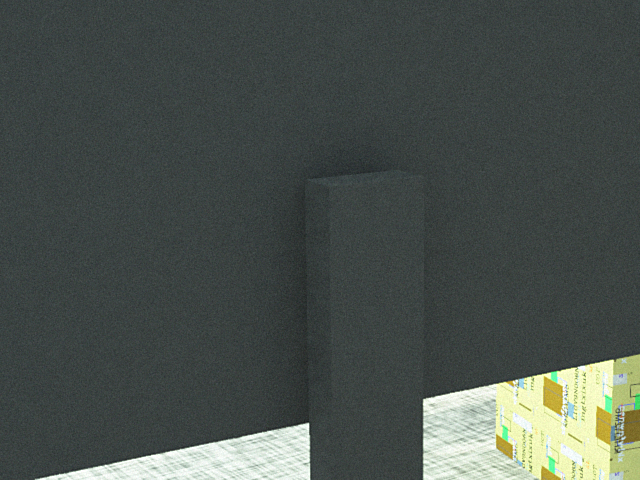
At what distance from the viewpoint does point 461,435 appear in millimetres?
1049

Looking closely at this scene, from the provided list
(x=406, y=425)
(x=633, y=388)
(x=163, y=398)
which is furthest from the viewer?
(x=633, y=388)

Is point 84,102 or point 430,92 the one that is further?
point 430,92

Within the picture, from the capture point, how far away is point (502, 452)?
100.9 cm

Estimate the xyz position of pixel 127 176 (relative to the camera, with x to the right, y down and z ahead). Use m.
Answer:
(-0.090, -0.030, 0.586)

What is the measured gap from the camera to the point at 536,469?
0.96 metres

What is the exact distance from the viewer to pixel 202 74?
23.41 inches

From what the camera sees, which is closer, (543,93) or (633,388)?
(543,93)

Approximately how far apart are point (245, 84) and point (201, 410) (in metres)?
0.16

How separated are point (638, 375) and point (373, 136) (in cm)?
31.8

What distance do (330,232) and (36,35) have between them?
0.549 feet

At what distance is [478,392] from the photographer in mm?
1154

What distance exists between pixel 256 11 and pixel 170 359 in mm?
174

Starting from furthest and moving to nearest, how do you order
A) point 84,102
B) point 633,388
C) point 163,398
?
point 633,388
point 163,398
point 84,102

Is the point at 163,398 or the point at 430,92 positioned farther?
the point at 430,92

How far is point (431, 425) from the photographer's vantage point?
1.07 metres

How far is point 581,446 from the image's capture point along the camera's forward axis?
895 millimetres

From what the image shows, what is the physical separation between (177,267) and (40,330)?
7.2 centimetres

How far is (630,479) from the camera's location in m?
0.87

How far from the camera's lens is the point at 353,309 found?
2.060 feet

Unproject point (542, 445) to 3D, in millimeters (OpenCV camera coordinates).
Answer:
(168, 155, 947)

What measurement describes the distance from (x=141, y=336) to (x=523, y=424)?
452 mm

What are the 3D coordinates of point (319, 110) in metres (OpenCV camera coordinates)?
(0.000, -0.065, 0.628)
